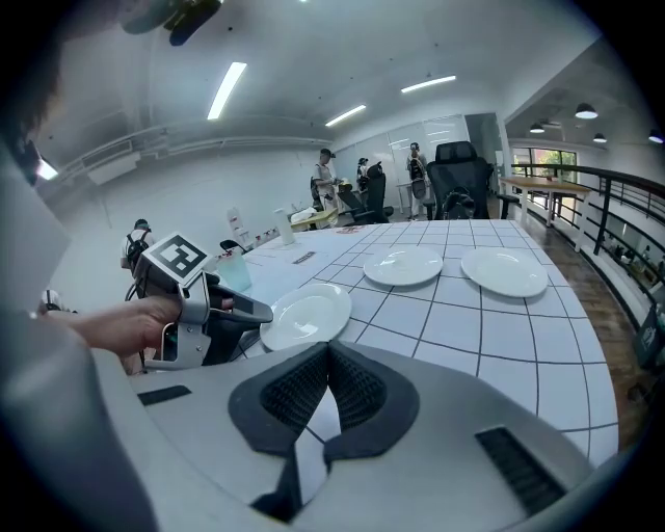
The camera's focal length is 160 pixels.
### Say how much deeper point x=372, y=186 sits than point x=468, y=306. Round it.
About 1.65 m

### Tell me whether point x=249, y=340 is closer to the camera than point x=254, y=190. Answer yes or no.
Yes

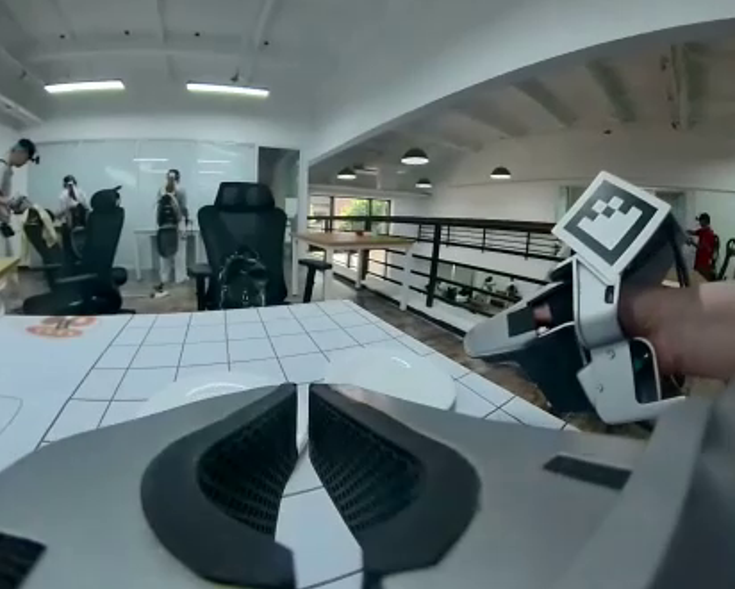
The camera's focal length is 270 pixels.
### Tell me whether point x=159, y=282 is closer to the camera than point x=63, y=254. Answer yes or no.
No

